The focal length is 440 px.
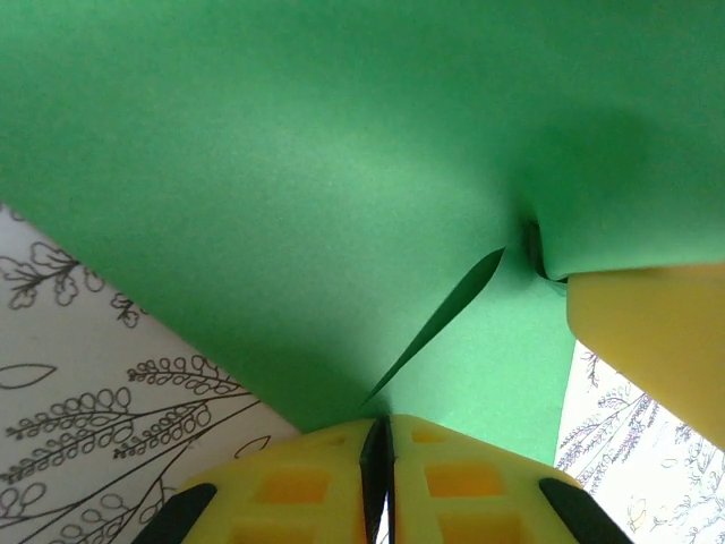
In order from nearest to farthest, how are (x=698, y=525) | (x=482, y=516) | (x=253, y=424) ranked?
(x=482, y=516) → (x=253, y=424) → (x=698, y=525)

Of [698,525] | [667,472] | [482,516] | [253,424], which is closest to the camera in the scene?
[482,516]

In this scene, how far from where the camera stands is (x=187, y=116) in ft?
0.20

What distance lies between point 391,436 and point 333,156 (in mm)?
49

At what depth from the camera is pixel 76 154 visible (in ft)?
0.18

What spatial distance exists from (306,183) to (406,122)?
0.02 m

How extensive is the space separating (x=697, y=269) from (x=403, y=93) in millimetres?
54

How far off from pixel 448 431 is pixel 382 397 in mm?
16

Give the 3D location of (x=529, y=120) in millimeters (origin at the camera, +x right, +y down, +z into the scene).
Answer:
(34, -31, 91)

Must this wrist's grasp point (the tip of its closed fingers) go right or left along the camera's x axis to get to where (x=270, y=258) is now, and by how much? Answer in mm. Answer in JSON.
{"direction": "left", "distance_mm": 17}

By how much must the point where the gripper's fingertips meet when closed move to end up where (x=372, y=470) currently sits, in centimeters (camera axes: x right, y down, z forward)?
(-0.1, -0.1, -1.9)

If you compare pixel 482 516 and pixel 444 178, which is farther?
pixel 444 178

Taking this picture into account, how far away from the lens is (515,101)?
8.8 centimetres

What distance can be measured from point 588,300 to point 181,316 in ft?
0.24

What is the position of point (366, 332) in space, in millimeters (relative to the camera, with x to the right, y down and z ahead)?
(0, 11, 84)

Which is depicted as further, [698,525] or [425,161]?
[698,525]

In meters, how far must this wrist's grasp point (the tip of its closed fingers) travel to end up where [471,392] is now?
0.03

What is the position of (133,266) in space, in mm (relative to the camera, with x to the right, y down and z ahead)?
(-33, -1, 62)

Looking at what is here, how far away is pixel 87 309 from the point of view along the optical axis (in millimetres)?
62

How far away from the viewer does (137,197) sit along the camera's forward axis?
61 millimetres

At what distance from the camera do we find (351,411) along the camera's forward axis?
0.09 meters

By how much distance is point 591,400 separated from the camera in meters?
0.13

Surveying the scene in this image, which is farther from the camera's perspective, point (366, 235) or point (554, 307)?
point (554, 307)

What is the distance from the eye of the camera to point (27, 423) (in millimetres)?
61

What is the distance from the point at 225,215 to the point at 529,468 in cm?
5.9

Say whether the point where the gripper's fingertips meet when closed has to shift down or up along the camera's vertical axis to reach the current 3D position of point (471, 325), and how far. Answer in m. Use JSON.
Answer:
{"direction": "up", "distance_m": 0.023}

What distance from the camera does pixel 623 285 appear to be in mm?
76
